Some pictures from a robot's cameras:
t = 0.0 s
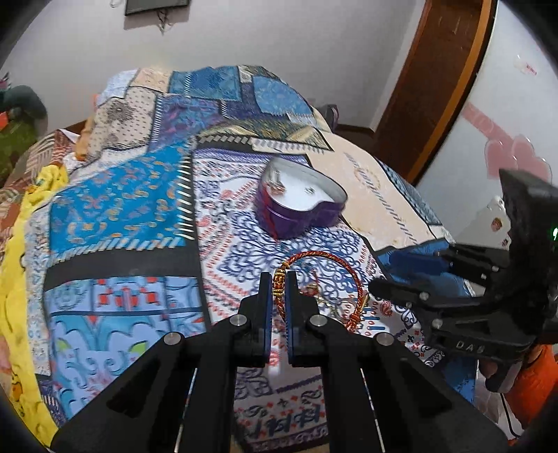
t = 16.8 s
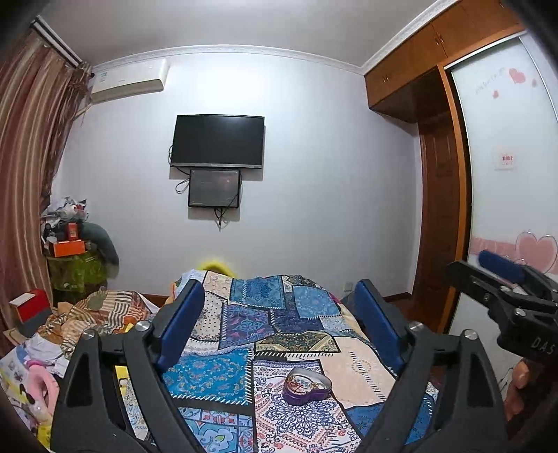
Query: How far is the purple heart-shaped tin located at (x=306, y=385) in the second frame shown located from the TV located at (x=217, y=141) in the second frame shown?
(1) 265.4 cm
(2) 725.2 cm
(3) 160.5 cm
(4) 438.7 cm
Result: 3
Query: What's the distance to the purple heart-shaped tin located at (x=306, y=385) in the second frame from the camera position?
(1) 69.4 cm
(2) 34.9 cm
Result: 2
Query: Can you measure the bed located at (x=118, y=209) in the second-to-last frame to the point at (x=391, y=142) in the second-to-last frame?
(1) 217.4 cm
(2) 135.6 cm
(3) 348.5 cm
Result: 1
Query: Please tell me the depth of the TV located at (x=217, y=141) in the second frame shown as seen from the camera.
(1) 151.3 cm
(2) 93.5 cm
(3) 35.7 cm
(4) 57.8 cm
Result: 1
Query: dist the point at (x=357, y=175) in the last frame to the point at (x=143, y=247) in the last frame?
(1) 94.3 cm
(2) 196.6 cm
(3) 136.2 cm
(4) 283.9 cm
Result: 2
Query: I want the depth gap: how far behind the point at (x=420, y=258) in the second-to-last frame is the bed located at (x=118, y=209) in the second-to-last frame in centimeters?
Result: 2.9 cm
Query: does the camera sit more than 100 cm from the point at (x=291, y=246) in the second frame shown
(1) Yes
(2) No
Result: 1
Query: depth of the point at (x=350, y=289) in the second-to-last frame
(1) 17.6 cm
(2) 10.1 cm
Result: 1
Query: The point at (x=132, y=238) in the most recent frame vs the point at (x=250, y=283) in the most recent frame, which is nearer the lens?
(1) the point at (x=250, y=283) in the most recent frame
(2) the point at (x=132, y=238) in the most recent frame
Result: 1
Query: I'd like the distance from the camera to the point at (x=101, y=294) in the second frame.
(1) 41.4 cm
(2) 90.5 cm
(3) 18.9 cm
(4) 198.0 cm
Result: 2
